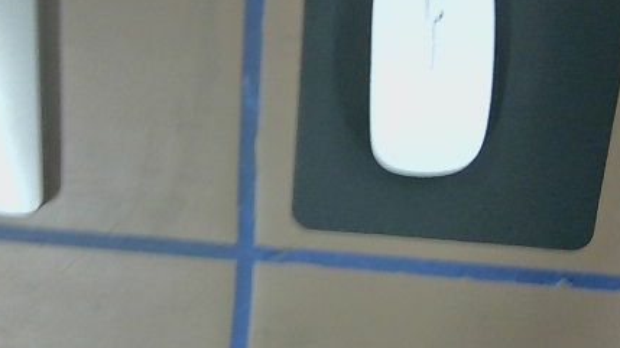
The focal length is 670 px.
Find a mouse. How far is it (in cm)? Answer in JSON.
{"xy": [434, 6], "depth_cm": 31.4}
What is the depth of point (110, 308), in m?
0.380
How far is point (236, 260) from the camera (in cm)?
37.2
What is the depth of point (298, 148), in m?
0.355
